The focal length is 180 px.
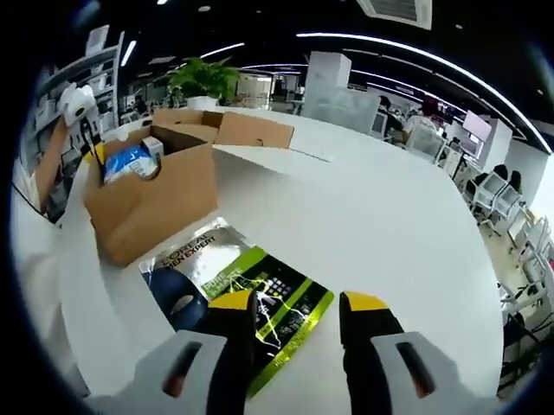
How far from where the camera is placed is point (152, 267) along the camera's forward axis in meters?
0.138

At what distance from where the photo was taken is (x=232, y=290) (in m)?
0.139

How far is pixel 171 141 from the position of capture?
0.781ft

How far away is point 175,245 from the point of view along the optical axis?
0.553 feet

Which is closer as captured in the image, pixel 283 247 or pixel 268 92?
pixel 283 247

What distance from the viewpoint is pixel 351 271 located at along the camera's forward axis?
177mm

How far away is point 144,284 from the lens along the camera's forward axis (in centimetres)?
12.2

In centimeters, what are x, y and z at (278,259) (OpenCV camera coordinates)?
(-1.4, 4.8, 17.3)

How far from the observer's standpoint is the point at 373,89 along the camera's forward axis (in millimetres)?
4242

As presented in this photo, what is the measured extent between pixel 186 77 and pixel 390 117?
8.563ft

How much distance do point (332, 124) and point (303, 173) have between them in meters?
0.810

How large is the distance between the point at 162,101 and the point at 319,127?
596.6 centimetres

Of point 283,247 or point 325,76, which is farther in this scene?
point 325,76

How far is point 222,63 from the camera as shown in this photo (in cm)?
58.9

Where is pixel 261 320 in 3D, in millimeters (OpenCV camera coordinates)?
(-24, 85, 122)

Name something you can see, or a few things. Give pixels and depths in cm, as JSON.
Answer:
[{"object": "box", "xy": [155, 201], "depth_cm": 14.3}, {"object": "wide white table", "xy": [381, 216], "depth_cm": 26.5}, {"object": "potted plant", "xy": [201, 82], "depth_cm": 57.9}]

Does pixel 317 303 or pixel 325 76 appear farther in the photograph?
pixel 325 76

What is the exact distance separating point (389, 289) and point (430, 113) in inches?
132.67
